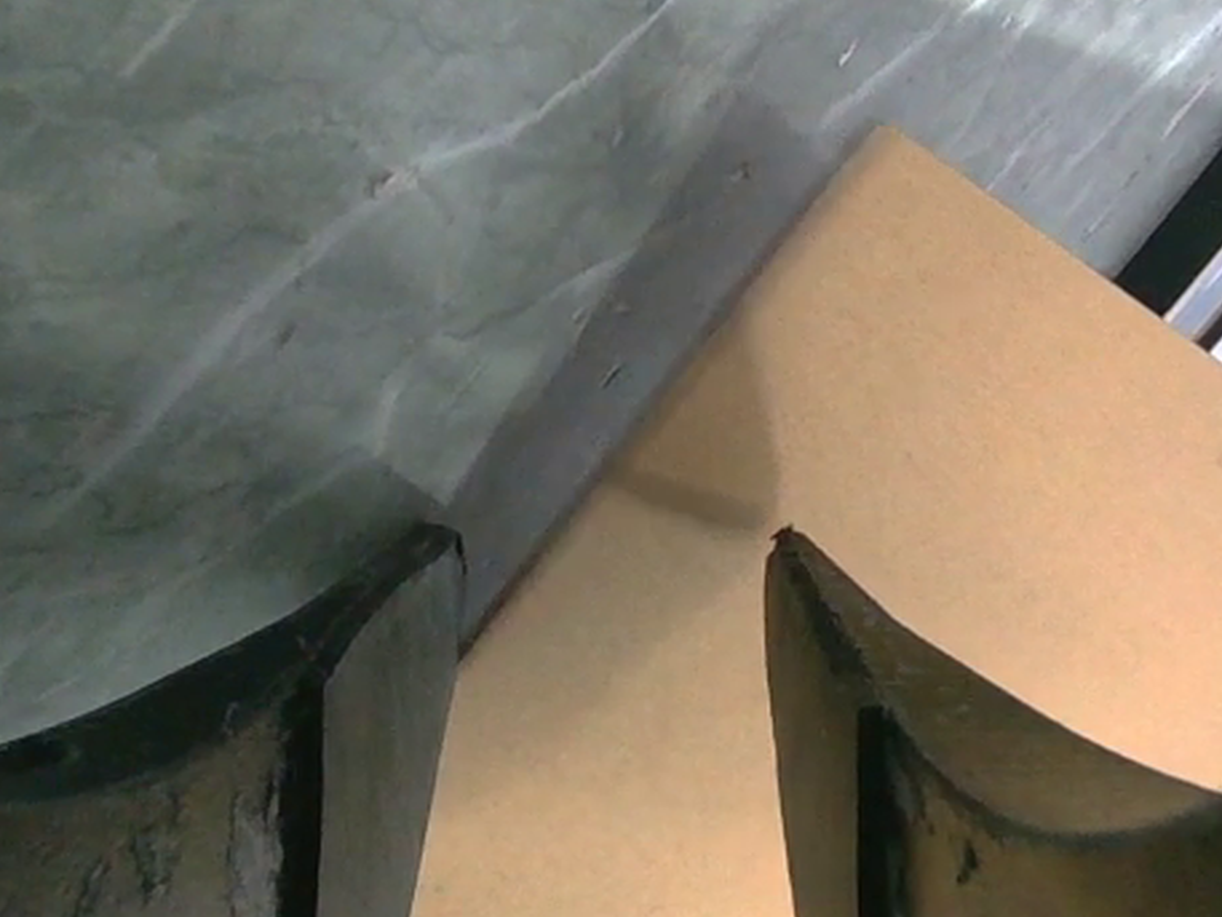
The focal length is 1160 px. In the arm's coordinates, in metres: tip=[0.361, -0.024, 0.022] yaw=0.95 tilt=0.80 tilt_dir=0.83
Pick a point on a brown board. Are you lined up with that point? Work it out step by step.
Brown board: pixel (942, 405)
Where the gripper would land if lowered straight down: (521, 470)
Error right in the picture ≈ 0.050 m
Error up in the picture ≈ -0.003 m
Picture right, in the arm's axes = (cos(yaw), sin(yaw)) = (cos(0.95), sin(0.95)) = (0.582, 0.813)
Picture up, in the arm's axes = (-sin(yaw), cos(yaw)) = (-0.813, 0.582)
Move = error right × picture right + error up × picture up = 0.050 × (0.582, 0.813) + (-0.003) × (-0.813, 0.582) = (0.032, 0.039) m
Goal = tip + move = (0.361, -0.024) + (0.032, 0.039) = (0.393, 0.015) m
Length of the move = √(0.032² + 0.039²) = 0.050 m
Lined up (within 0.02 m)? 0.050 ≥ 0.02, so no
